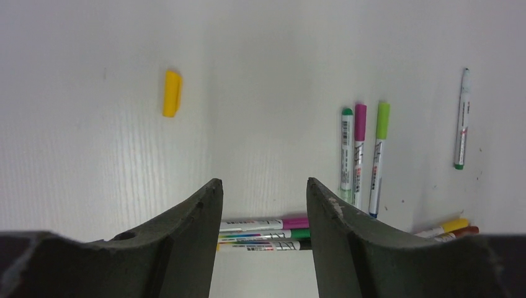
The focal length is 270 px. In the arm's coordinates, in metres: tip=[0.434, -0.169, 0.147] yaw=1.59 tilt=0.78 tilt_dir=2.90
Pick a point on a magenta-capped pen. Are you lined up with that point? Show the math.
Magenta-capped pen: at (360, 108)
Where the gripper would land if it went straight down: (233, 151)
Gap right in the picture ≈ 0.142 m
Gap up in the picture ≈ 0.043 m
Picture right, in the arm's axes = (cos(yaw), sin(yaw)) = (cos(1.59), sin(1.59)) = (-0.019, 1.000)
Picture up, in the arm's axes = (-sin(yaw), cos(yaw)) = (-1.000, -0.019)
Move = gap right × picture right + gap up × picture up = 0.142 × (-0.019, 1.000) + 0.043 × (-1.000, -0.019) = (-0.046, 0.141) m
Target = tip + move = (0.434, -0.169) + (-0.046, 0.141) = (0.388, -0.028) m
Length of the move = √((-0.046)² + 0.141²) = 0.148 m
Lined up (within 0.02 m)? 0.148 ≥ 0.02, so no
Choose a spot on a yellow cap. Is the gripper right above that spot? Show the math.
Yellow cap: at (174, 80)
Where the gripper would land if it went straight down: (233, 151)
Gap right in the picture ≈ -0.054 m
Gap up in the picture ≈ 0.070 m
Picture right, in the arm's axes = (cos(yaw), sin(yaw)) = (cos(1.59), sin(1.59)) = (-0.019, 1.000)
Picture up, in the arm's axes = (-sin(yaw), cos(yaw)) = (-1.000, -0.019)
Move = gap right × picture right + gap up × picture up = -0.054 × (-0.019, 1.000) + 0.070 × (-1.000, -0.019) = (-0.069, -0.055) m
Target = tip + move = (0.434, -0.169) + (-0.069, -0.055) = (0.365, -0.224) m
Length of the move = √((-0.069)² + (-0.055)²) = 0.088 m
Lined up (within 0.02 m)? 0.088 ≥ 0.02, so no
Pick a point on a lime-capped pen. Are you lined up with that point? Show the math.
Lime-capped pen: at (384, 107)
Where the gripper would land if it went straight down: (233, 151)
Gap right in the picture ≈ 0.173 m
Gap up in the picture ≈ 0.045 m
Picture right, in the arm's axes = (cos(yaw), sin(yaw)) = (cos(1.59), sin(1.59)) = (-0.019, 1.000)
Picture up, in the arm's axes = (-sin(yaw), cos(yaw)) = (-1.000, -0.019)
Move = gap right × picture right + gap up × picture up = 0.173 × (-0.019, 1.000) + 0.045 × (-1.000, -0.019) = (-0.048, 0.172) m
Target = tip + move = (0.434, -0.169) + (-0.048, 0.172) = (0.386, 0.003) m
Length of the move = √((-0.048)² + 0.172²) = 0.179 m
Lined up (within 0.02 m)? 0.179 ≥ 0.02, so no
